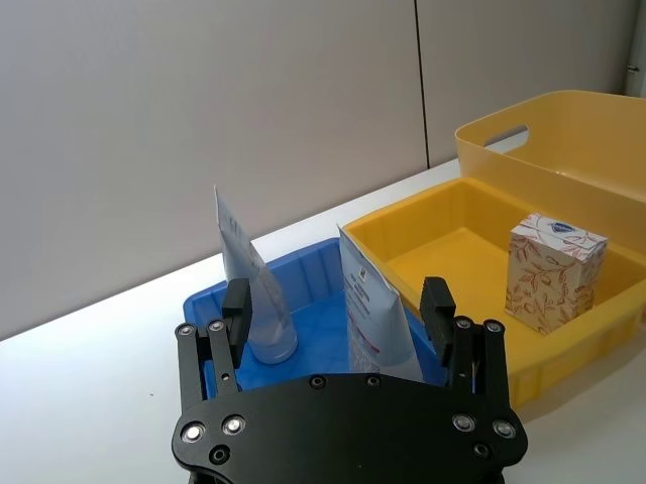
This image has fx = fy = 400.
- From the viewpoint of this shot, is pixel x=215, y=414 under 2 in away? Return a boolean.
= False
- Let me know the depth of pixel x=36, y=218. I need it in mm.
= 404
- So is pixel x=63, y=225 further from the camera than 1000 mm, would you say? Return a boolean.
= False
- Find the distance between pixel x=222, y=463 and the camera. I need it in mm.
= 103
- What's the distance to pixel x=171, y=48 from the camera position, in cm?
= 38.9
